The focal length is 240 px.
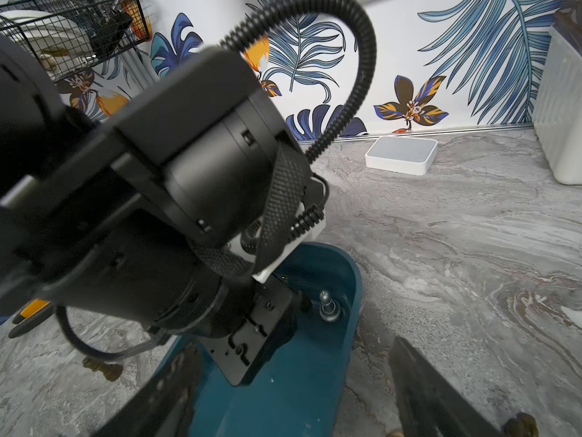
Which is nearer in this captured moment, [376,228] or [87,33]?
[376,228]

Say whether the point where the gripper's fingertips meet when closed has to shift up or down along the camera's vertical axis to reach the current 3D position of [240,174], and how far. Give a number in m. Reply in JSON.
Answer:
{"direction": "up", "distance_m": 0.066}

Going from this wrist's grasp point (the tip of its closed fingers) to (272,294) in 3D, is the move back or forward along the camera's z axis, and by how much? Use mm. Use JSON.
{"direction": "forward", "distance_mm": 83}

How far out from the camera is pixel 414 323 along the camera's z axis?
0.250m

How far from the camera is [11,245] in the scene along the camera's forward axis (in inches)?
3.50

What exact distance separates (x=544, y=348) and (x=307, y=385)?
0.209 metres

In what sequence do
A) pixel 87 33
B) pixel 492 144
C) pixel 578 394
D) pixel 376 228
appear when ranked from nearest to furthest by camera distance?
pixel 578 394, pixel 376 228, pixel 492 144, pixel 87 33

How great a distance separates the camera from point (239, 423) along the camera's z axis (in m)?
0.237

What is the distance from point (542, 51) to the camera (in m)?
0.361

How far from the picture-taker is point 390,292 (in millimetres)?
281

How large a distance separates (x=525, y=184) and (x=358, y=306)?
0.305 m

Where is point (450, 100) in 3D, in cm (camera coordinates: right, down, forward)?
(30.6, -21.0, 45.3)

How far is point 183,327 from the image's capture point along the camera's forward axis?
145 mm

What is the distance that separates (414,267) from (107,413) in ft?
1.272

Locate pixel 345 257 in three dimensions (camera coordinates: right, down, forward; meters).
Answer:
(0.057, 0.037, 0.253)

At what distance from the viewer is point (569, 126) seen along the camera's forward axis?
266mm

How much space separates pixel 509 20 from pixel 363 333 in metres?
0.481

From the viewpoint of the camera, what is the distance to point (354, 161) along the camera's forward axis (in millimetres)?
481

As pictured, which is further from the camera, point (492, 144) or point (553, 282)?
point (492, 144)

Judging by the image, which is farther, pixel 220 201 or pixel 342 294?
pixel 342 294

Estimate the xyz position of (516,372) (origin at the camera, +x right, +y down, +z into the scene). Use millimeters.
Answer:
(188, 119, 200)

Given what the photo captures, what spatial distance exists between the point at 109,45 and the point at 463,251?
0.821 metres

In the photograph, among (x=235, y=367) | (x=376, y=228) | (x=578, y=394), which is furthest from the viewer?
(x=376, y=228)

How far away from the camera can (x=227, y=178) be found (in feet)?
0.337

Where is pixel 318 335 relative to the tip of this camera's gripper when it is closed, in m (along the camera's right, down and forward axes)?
(0.028, 0.071, 0.174)

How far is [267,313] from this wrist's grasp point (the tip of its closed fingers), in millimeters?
80

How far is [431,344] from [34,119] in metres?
0.310
